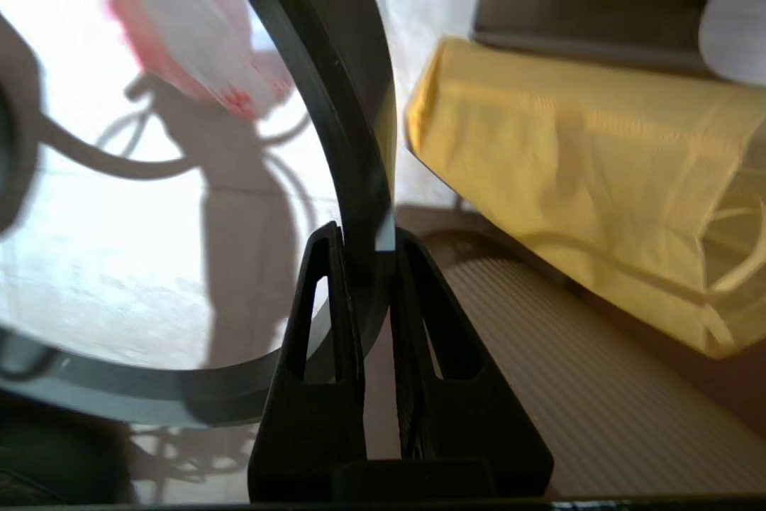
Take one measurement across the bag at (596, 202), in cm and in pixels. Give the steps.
Actual span ≈ 20.4 cm
Edges: (583, 285), (618, 68)
Span in the image = sqrt((618 - 583)^2 + (285 - 68)^2) = 220 px
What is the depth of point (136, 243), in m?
0.592
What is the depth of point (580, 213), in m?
0.407
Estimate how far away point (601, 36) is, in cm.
47.9
